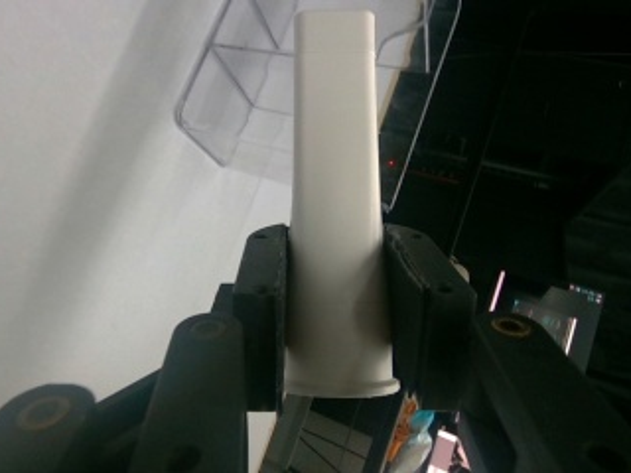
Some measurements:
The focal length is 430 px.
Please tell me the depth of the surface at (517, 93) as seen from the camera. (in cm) 189.7 cm
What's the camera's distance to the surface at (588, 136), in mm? 1816 mm
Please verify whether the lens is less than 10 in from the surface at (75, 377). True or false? True
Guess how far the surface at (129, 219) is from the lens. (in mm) 192 mm
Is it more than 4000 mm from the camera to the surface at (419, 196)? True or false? False
